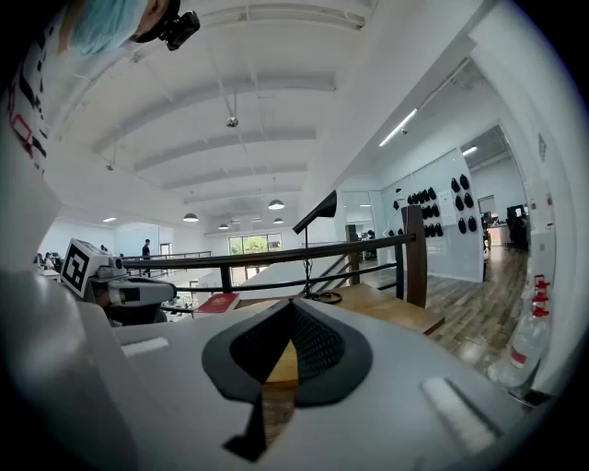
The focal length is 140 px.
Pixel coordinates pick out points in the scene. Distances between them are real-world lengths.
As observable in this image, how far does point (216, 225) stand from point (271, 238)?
2.867 m

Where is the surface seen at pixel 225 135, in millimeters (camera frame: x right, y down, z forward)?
(-1647, -2301, 2844)

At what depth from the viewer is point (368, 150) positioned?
167.8 centimetres

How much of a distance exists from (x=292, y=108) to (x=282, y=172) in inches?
92.24

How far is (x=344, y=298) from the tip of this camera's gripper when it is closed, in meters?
0.772

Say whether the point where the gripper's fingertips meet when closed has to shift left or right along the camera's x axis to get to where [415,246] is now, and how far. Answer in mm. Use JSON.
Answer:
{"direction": "right", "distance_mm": 1217}

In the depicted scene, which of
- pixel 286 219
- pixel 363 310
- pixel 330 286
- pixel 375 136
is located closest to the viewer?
pixel 363 310

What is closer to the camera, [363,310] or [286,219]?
[363,310]

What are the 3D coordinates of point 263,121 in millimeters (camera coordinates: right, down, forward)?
(-646, -2435, 2662)

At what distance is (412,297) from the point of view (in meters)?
1.065

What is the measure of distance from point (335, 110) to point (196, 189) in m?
5.256

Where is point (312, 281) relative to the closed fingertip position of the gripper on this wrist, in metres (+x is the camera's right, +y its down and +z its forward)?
(0.154, 0.325, 0.874)

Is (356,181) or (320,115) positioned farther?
(356,181)

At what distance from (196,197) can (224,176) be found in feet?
6.407

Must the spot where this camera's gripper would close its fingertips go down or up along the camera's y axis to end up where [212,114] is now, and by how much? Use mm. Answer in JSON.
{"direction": "up", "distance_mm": 2409}

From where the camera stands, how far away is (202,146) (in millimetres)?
2953

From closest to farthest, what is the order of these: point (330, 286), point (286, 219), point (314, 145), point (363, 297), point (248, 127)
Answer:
1. point (363, 297)
2. point (330, 286)
3. point (248, 127)
4. point (314, 145)
5. point (286, 219)

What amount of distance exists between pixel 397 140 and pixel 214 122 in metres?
4.418

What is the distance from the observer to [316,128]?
3.050m

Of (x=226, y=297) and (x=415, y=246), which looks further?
(x=415, y=246)

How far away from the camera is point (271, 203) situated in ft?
14.628

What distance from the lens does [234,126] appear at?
5.885ft

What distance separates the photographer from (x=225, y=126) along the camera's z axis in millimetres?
2567

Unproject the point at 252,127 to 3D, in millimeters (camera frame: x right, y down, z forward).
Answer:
(-930, -2399, 2781)

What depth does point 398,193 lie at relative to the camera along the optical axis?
3.868 feet

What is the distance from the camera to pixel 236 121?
1.738m

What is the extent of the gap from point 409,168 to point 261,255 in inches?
152.15
